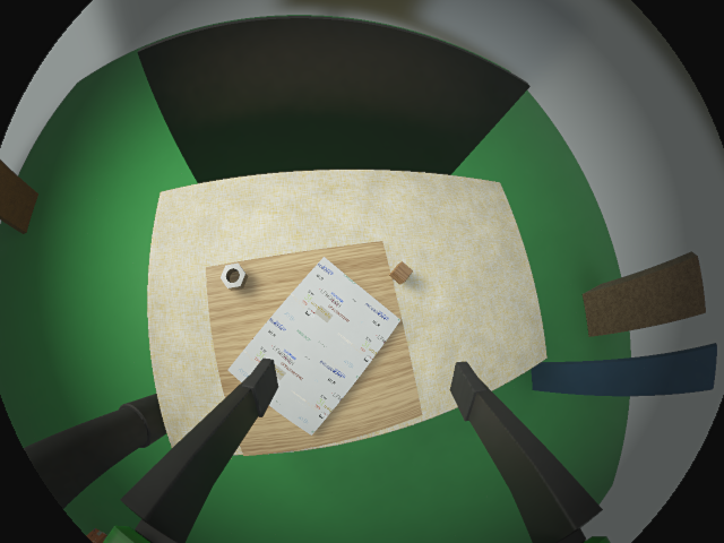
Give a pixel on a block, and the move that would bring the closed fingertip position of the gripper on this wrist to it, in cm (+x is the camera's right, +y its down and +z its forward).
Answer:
(401, 273), offset (6.5, -6.0, 27.7)

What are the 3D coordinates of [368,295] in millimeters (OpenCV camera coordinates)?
(10, 41, 398)

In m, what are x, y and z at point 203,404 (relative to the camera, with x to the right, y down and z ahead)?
(-0.266, 0.223, 0.292)

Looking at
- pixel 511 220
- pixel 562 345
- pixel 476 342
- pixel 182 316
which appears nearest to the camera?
pixel 182 316

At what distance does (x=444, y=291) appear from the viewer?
0.447 m

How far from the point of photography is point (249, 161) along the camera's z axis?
57.8 cm

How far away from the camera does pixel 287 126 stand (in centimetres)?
49.4

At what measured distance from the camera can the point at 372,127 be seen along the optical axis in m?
0.553

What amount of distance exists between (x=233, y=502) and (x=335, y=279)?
4.483 feet

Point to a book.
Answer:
[318,344]

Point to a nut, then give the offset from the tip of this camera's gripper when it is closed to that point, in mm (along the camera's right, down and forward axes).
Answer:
[230, 272], offset (-220, -61, 226)

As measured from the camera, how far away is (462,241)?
1.609 ft

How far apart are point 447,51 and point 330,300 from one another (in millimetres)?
563

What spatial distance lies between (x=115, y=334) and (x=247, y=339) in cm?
123.5

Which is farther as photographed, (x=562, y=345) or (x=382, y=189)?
(x=562, y=345)

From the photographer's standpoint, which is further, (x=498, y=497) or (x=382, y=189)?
(x=498, y=497)

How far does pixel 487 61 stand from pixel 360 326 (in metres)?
0.641

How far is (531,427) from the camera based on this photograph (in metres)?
1.154

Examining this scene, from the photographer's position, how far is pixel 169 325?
0.311m

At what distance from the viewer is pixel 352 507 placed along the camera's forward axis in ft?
2.664
